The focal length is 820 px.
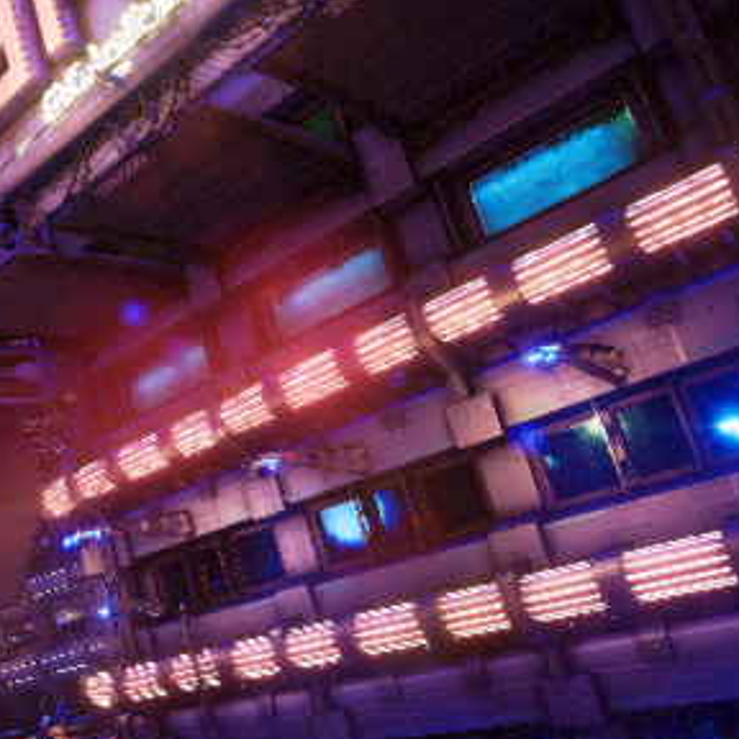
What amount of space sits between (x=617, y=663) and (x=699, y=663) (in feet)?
3.92

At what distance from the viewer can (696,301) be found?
12427 mm

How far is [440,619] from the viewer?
13.7 m

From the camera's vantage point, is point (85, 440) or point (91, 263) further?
point (85, 440)

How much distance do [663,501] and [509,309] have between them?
3683 millimetres

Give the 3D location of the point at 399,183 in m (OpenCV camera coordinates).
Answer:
(0.47, -3.37, 14.93)

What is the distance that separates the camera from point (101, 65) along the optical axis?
17856 mm

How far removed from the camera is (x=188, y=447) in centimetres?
1700

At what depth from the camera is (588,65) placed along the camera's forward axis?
13.2 m

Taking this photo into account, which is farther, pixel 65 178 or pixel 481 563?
pixel 65 178

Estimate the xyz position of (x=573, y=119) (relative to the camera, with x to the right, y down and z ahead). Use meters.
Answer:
(3.31, -4.14, 13.90)

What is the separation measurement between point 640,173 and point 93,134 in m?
12.4

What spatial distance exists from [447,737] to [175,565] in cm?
759

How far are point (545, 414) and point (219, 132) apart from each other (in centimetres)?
693

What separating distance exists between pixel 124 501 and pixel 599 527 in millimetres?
11429

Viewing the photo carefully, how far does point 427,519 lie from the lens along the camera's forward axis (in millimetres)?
15433

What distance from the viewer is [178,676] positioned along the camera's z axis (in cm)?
1717

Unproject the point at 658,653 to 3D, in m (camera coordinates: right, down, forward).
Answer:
(4.25, 4.23, 12.70)

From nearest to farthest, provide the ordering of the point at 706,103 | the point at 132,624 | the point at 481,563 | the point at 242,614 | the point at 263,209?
1. the point at 706,103
2. the point at 481,563
3. the point at 263,209
4. the point at 242,614
5. the point at 132,624

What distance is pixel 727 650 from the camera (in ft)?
40.3

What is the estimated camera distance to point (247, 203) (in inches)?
614

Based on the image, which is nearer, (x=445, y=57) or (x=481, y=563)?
(x=445, y=57)

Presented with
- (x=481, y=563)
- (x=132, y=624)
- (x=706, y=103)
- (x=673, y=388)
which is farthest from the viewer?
(x=132, y=624)
